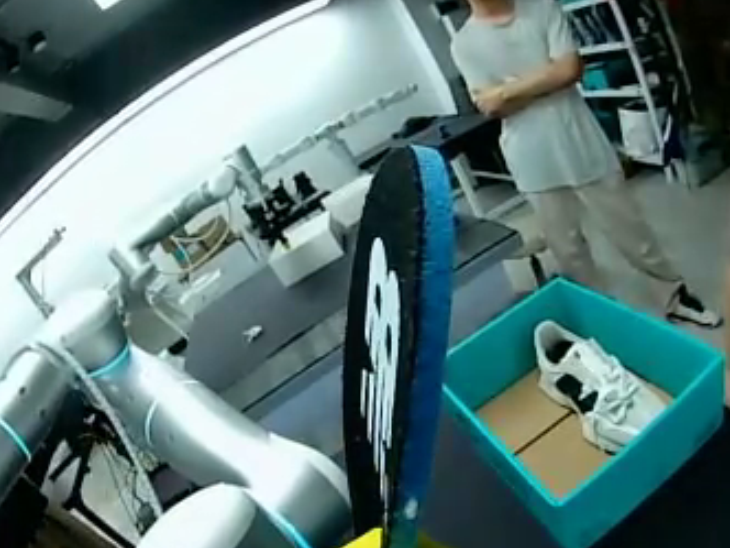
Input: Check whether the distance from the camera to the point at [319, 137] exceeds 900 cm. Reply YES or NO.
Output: NO
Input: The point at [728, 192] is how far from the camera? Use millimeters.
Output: It's roughly 2362 mm from the lens.
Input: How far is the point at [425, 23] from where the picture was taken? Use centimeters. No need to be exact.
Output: Somewhere near 452 cm.
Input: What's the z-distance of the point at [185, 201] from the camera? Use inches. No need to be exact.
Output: 60 in or so.
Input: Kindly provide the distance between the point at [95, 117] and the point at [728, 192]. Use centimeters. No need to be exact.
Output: My estimate is 541 cm.
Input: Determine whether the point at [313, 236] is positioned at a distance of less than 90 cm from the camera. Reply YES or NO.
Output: NO
